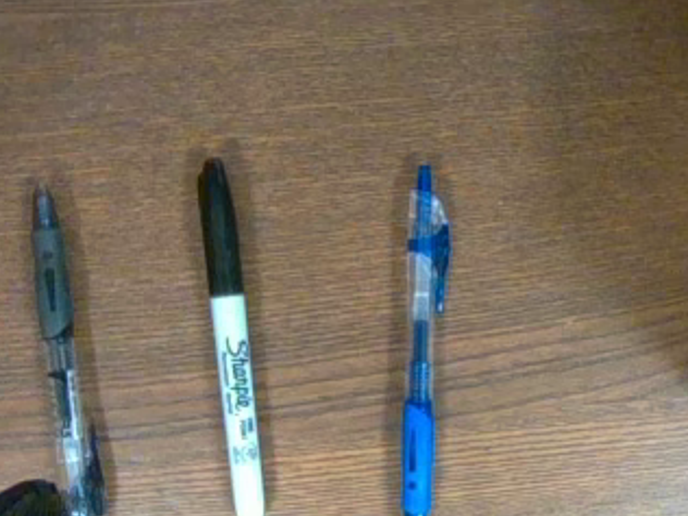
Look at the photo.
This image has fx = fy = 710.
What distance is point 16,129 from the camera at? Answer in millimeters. About 282 millimetres.
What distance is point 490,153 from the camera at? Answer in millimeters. About 270 millimetres.
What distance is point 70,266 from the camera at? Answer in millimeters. About 279 millimetres.
